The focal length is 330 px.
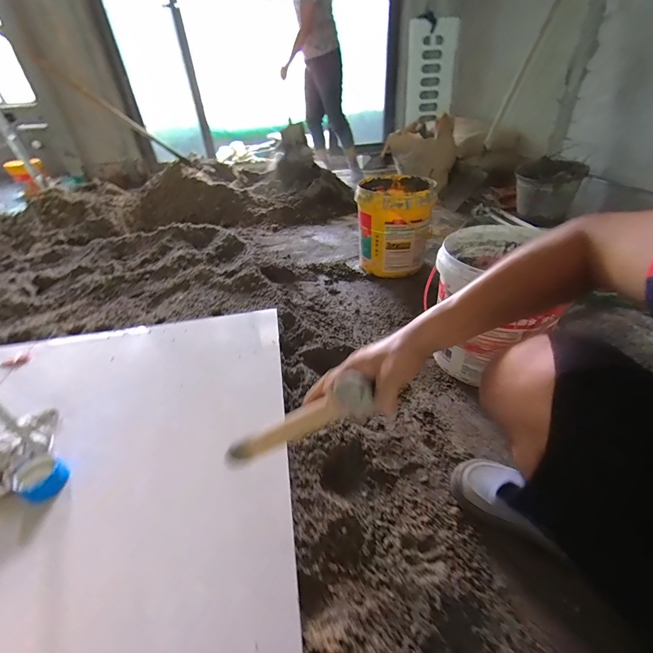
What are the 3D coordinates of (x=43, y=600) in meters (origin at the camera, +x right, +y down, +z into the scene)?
(-0.427, 0.414, 0.497)

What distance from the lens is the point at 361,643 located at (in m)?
0.45

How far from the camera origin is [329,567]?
0.53 m

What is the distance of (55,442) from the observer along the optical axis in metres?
0.71

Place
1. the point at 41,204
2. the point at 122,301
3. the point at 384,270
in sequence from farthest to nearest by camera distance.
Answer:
the point at 41,204, the point at 384,270, the point at 122,301

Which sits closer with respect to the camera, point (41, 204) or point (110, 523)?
point (110, 523)

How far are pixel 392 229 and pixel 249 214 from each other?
109.8 cm

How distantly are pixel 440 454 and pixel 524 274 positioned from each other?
0.50 m

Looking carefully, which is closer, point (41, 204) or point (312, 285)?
point (312, 285)

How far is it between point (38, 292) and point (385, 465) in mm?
1494

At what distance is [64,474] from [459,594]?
2.448 feet

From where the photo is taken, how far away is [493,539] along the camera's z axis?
1.902 ft

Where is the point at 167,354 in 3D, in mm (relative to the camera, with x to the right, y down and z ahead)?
(-445, 79, 921)

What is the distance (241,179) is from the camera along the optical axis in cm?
231.4

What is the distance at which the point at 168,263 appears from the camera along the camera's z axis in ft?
4.54

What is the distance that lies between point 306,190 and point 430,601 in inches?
81.28

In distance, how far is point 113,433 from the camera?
2.411ft

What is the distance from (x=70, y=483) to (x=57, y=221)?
1770mm

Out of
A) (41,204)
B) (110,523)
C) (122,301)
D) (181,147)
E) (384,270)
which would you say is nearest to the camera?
(110,523)

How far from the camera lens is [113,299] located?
124.5 cm

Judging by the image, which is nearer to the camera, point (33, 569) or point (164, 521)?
point (33, 569)

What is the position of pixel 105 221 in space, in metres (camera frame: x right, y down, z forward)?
(-1.306, -0.622, 1.943)

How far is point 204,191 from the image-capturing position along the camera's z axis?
7.256 ft
